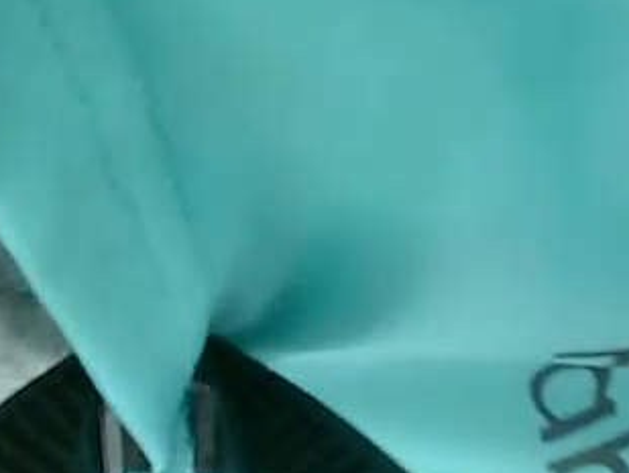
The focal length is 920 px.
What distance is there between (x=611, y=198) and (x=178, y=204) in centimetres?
5.3

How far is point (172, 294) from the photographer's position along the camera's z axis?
10.7 cm

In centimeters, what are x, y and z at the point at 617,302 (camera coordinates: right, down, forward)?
(4.0, 0.9, 12.9)

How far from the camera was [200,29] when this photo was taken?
0.090 metres

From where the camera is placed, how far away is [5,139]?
0.277 feet

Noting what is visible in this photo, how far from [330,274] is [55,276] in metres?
0.035

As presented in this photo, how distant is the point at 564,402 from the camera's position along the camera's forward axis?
14.1cm

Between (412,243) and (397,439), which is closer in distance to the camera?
(412,243)

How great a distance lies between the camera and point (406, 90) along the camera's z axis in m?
0.100

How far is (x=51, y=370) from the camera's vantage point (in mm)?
110

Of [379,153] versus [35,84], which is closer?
[35,84]

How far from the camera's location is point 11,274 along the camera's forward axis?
9.9cm

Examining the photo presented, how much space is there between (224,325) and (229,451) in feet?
0.054

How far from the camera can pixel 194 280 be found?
0.356 ft

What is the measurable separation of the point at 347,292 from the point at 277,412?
1.7 cm

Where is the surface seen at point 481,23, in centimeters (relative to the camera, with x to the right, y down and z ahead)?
(1.7, -2.2, 9.7)

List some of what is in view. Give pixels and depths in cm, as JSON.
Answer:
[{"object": "teal shirt", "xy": [414, 123], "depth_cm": 10.3}]

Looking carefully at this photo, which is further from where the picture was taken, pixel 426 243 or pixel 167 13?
pixel 426 243
